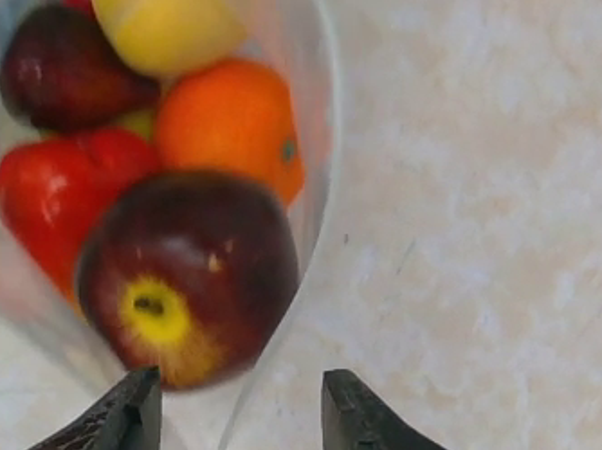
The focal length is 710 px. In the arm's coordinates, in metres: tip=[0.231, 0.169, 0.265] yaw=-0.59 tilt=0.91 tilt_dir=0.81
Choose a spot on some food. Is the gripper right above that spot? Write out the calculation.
Food: at (186, 270)
Going straight down, the gripper lands at: (197, 346)
Offset right in the picture ~ -0.005 m
Offset up in the picture ~ 0.023 m
Picture right, in the arm's axes = (cos(yaw), sin(yaw)) = (cos(-0.59), sin(-0.59)) = (0.831, -0.556)
Picture up, in the arm's axes = (-sin(yaw), cos(yaw)) = (0.556, 0.831)
Move = offset right * picture right + offset up * picture up = -0.005 * (0.831, -0.556) + 0.023 * (0.556, 0.831) = (0.009, 0.022) m
Target = tip + move = (0.231, 0.169) + (0.009, 0.022) = (0.240, 0.191) m
Length of the move = sqrt(0.009**2 + 0.022**2) = 0.024 m
Lined up (within 0.02 m)? 0.024 >= 0.02, so no
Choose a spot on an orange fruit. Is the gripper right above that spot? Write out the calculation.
Orange fruit: at (228, 116)
Going straight down, the gripper lands at: (197, 346)
Offset right in the picture ~ 0.020 m
Offset up in the picture ~ 0.087 m
Picture right, in the arm's axes = (cos(yaw), sin(yaw)) = (cos(-0.59), sin(-0.59)) = (0.831, -0.556)
Picture up, in the arm's axes = (-sin(yaw), cos(yaw)) = (0.556, 0.831)
Move = offset right * picture right + offset up * picture up = 0.020 * (0.831, -0.556) + 0.087 * (0.556, 0.831) = (0.065, 0.061) m
Target = tip + move = (0.231, 0.169) + (0.065, 0.061) = (0.296, 0.230) m
Length of the move = sqrt(0.065**2 + 0.061**2) = 0.089 m
Lined up (within 0.02 m)? 0.089 >= 0.02, so no
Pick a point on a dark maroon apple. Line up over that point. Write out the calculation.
Dark maroon apple: at (63, 80)
Going straight down, the gripper lands at: (197, 346)
Offset right in the picture ~ -0.045 m
Offset up in the picture ~ 0.108 m
Picture right, in the arm's axes = (cos(yaw), sin(yaw)) = (cos(-0.59), sin(-0.59)) = (0.831, -0.556)
Picture up, in the arm's axes = (-sin(yaw), cos(yaw)) = (0.556, 0.831)
Move = offset right * picture right + offset up * picture up = -0.045 * (0.831, -0.556) + 0.108 * (0.556, 0.831) = (0.023, 0.115) m
Target = tip + move = (0.231, 0.169) + (0.023, 0.115) = (0.254, 0.284) m
Length of the move = sqrt(0.023**2 + 0.115**2) = 0.117 m
Lined up already (within 0.02 m)? 0.117 >= 0.02, so no
